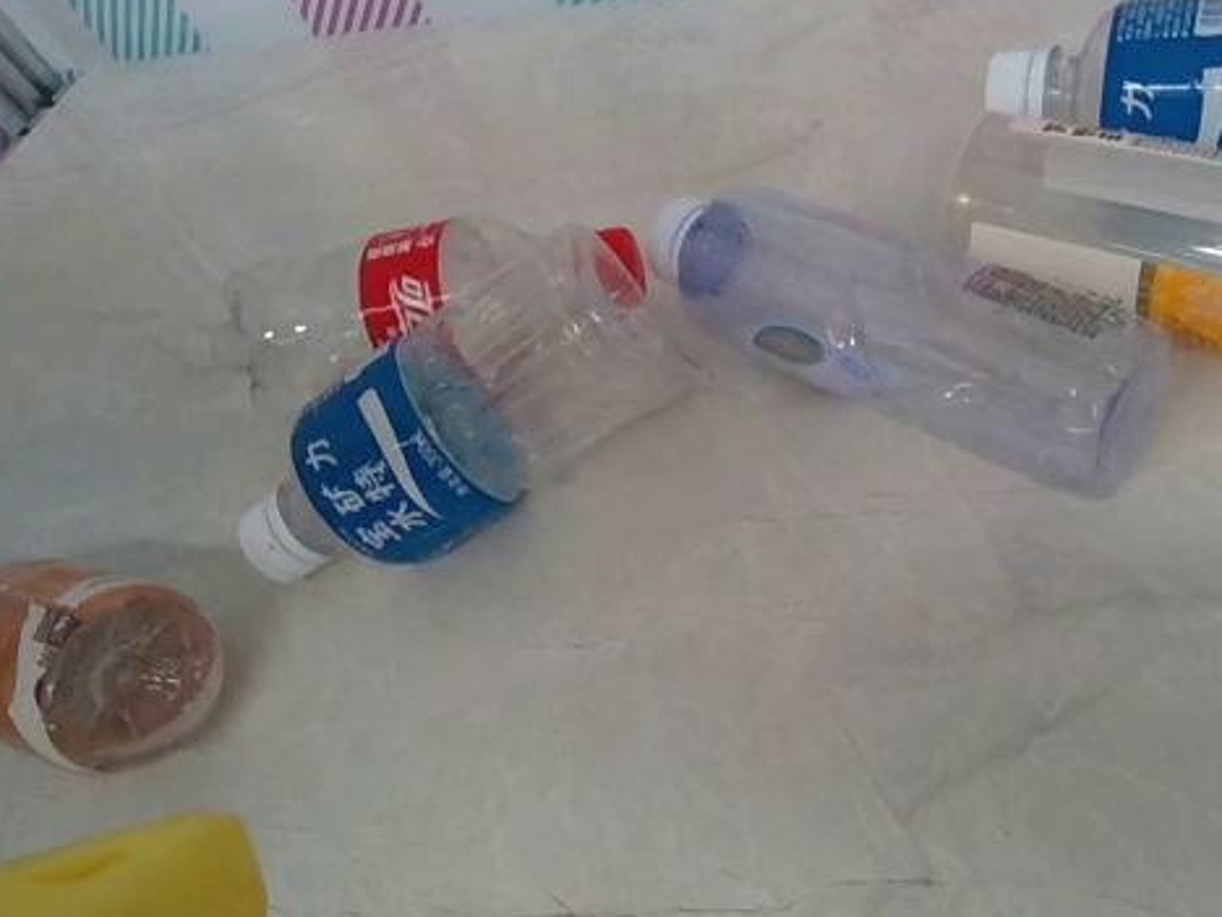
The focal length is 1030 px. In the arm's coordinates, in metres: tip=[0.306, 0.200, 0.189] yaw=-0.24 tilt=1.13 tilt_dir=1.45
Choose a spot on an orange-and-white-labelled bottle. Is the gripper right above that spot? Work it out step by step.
Orange-and-white-labelled bottle: pixel (1155, 236)
Spot straight below the gripper: below the picture
Error right in the picture: about 0.088 m
Error up in the picture: about 0.208 m
Picture right, in the arm's axes = (cos(yaw), sin(yaw)) = (cos(-0.24), sin(-0.24)) = (0.971, -0.238)
Picture up, in the arm's axes = (-sin(yaw), cos(yaw)) = (0.238, 0.971)
Move = error right * picture right + error up * picture up = 0.088 * (0.971, -0.238) + 0.208 * (0.238, 0.971) = (0.135, 0.181) m
Target = tip + move = (0.306, 0.200) + (0.135, 0.181) = (0.441, 0.381) m
Distance to move = sqrt(0.135^2 + 0.181^2) = 0.226 m
Lined up (within 0.02 m)? 0.226 >= 0.02, so no
